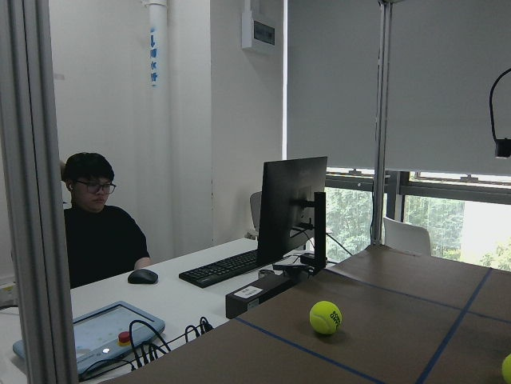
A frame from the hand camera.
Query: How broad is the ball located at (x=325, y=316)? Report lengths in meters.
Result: 0.067 metres
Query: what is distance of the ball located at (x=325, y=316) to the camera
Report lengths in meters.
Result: 0.771 metres
